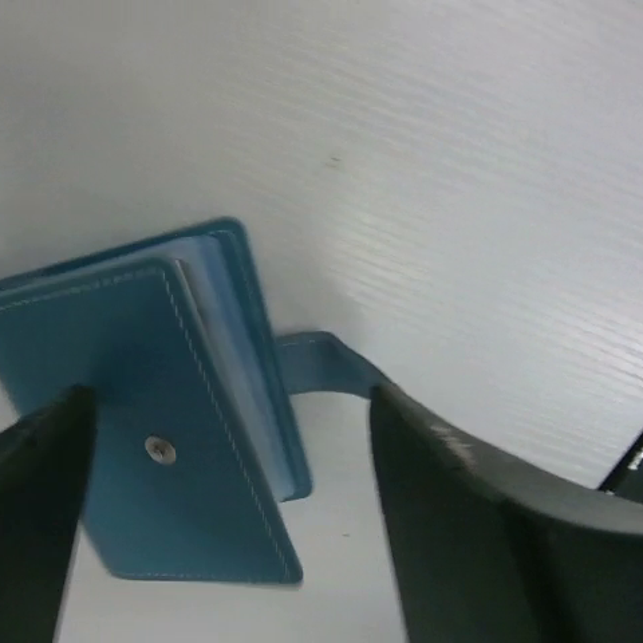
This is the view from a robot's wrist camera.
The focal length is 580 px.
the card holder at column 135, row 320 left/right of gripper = left
